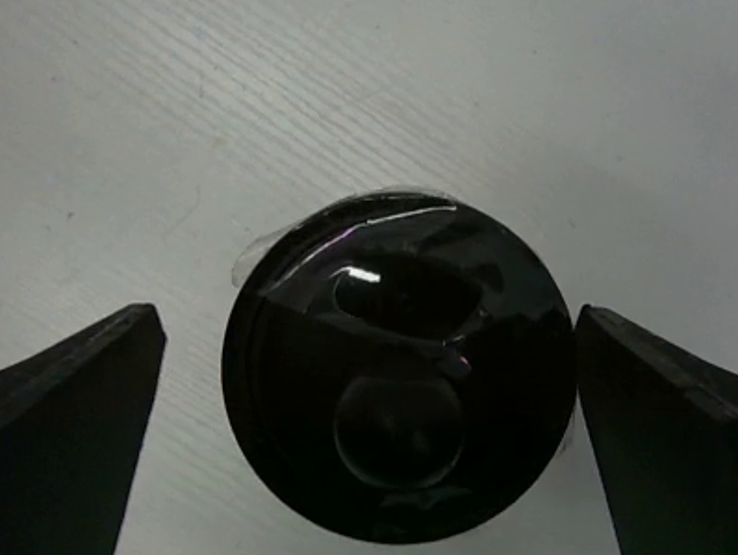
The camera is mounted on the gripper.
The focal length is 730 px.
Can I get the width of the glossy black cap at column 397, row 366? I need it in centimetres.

~6.1 centimetres

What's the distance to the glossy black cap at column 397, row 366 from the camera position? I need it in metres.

~0.118 metres

